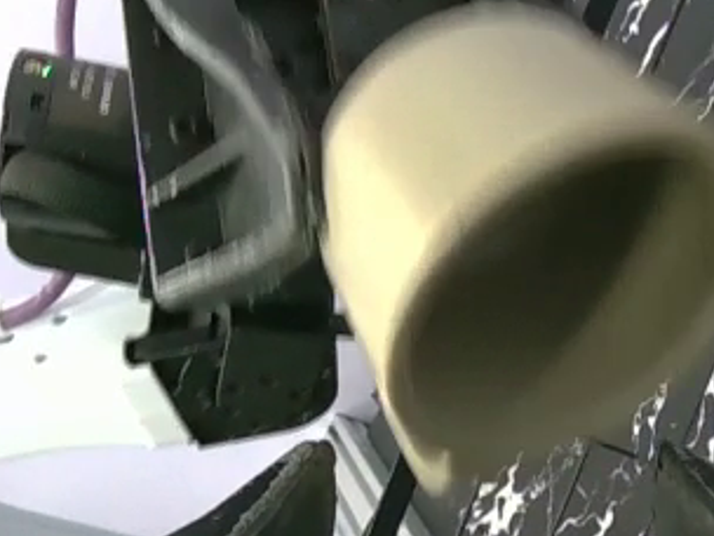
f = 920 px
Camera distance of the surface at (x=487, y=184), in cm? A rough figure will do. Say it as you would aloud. Twelve centimetres.
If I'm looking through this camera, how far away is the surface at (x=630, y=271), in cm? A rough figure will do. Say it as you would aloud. Fifteen centimetres.
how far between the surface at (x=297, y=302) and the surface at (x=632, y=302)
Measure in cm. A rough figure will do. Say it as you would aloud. Twenty centimetres.
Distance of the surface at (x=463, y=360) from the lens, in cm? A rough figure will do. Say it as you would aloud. Fifteen centimetres.
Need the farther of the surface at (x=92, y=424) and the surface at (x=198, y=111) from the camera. The surface at (x=92, y=424).
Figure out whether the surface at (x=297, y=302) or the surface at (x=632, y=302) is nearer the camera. The surface at (x=632, y=302).
